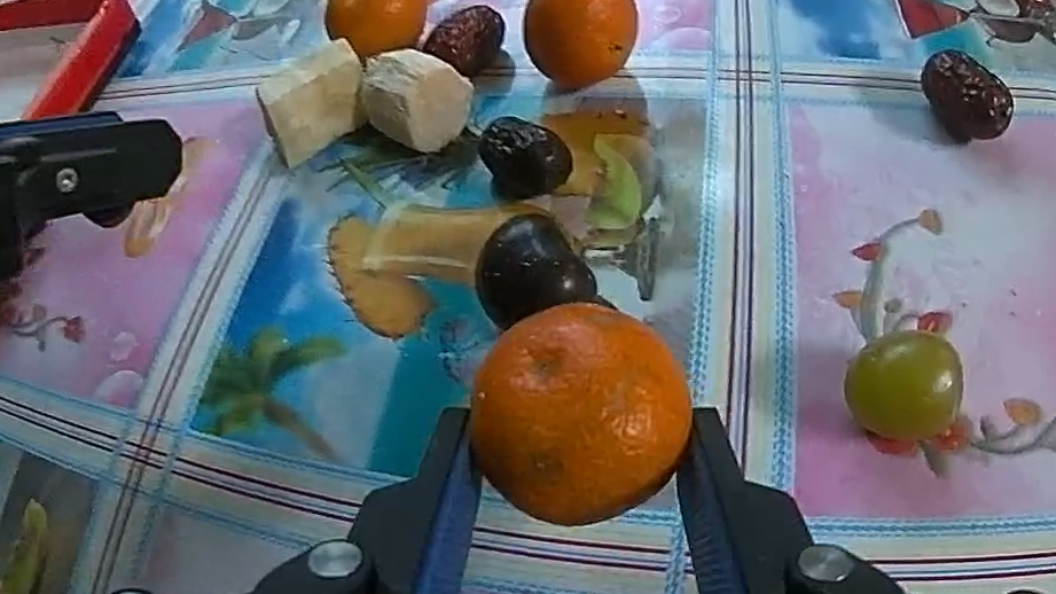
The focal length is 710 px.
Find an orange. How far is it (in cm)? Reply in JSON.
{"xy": [579, 421], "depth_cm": 10.3}
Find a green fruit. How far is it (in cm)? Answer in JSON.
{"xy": [904, 385], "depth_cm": 12.4}
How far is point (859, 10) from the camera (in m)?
0.214
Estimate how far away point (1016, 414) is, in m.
0.131
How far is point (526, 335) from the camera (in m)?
0.114
